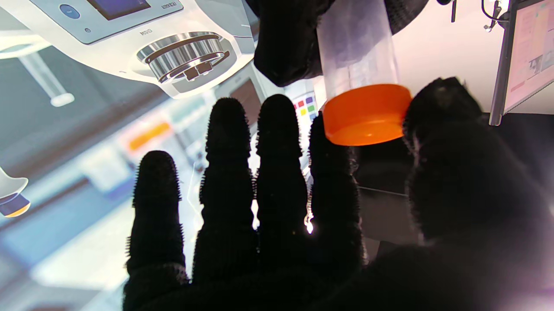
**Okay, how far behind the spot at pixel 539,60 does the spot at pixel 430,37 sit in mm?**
2282

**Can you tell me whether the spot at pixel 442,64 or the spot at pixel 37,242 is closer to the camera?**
spot at pixel 37,242

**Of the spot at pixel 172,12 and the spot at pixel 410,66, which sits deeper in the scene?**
spot at pixel 410,66

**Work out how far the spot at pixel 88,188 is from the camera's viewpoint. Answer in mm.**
494

